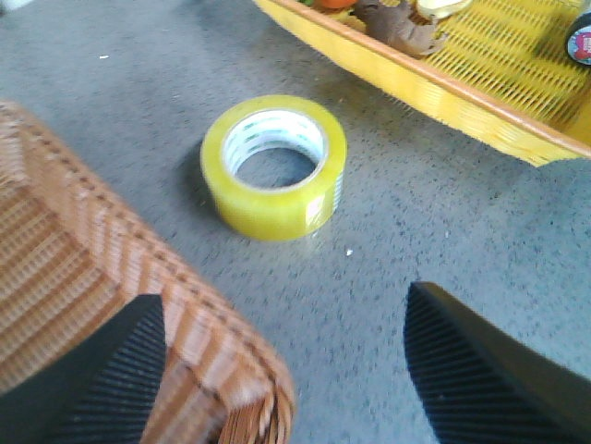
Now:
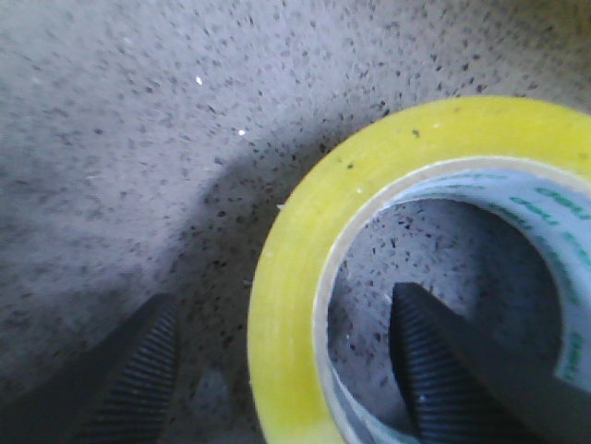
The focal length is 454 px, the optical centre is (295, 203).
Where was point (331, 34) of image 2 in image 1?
[248, 87]
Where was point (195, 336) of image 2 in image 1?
[184, 172]
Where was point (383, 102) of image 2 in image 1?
hidden
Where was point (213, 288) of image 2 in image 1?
[193, 158]
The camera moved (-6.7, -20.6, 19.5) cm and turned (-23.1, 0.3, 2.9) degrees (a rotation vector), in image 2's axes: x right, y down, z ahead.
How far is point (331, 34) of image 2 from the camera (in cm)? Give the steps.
In image 1: (248, 87)
Lens distortion: small
With the camera's turn undone = (248, 87) rotated by (23.1, -0.3, -2.9) degrees = (223, -141)
Shift in y = -141 - 34 = -175 px
Pixels from centre = -141 - 203 = -344 px
Depth = (focal length * move down - pixels from centre * move ahead) / shift = (454 * (-20.6) - (-344) * 19.5) / (-175) = (-9352.4 - (-6708)) / (-175) = -2644.4 / (-175) = 15.1 cm
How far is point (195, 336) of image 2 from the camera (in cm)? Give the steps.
In image 1: (184, 172)
Lens distortion: small
With the camera's turn undone = (184, 172) rotated by (23.1, -0.3, -2.9) degrees = (162, -22)
Shift in y = -22 - 336 = -358 px
Pixels from centre = -22 - 203 = -225 px
Depth = (focal length * move down - pixels from centre * move ahead) / shift = (454 * (-20.6) - (-225) * 19.5) / (-358) = (-9352.4 - (-4387.5)) / (-358) = -4964.9 / (-358) = 13.9 cm
